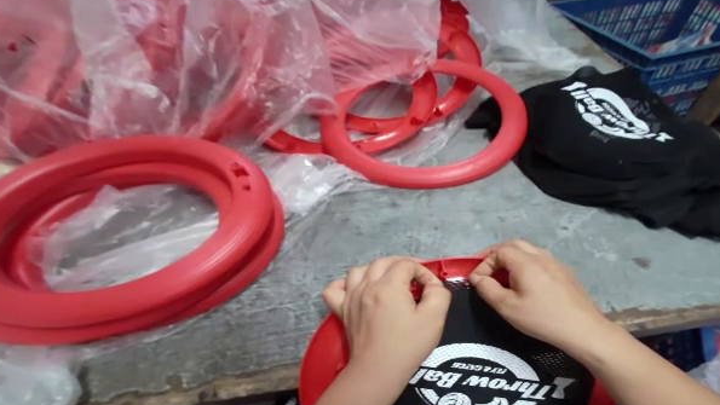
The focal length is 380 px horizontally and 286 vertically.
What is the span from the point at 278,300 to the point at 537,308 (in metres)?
0.275

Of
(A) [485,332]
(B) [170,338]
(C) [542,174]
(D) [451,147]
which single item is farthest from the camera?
(D) [451,147]

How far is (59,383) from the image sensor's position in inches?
13.48

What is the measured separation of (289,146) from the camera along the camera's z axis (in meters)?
0.625

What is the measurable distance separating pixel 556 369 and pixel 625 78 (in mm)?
531

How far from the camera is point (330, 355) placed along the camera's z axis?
316mm

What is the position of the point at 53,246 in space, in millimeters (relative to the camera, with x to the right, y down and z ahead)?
(-326, 72, 495)

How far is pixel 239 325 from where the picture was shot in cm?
39.6

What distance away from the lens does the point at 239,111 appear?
0.542 metres

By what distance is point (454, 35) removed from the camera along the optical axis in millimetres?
687

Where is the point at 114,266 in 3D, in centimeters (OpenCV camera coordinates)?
(-26.4, 9.9, 47.9)

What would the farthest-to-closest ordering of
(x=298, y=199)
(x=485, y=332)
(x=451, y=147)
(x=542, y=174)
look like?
(x=451, y=147) → (x=298, y=199) → (x=542, y=174) → (x=485, y=332)

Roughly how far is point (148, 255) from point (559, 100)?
0.561m

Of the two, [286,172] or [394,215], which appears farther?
[286,172]

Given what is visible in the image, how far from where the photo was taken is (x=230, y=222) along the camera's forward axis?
0.410 m

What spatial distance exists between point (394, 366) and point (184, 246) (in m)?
0.328

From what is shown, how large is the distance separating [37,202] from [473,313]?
498mm

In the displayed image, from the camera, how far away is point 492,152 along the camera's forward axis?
527 millimetres

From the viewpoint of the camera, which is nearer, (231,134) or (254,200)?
(254,200)

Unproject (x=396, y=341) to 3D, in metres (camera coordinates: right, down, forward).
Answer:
(0.023, 0.126, 0.247)

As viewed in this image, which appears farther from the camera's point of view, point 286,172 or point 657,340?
point 657,340

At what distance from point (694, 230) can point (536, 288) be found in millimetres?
293

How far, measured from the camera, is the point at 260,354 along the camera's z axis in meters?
0.365
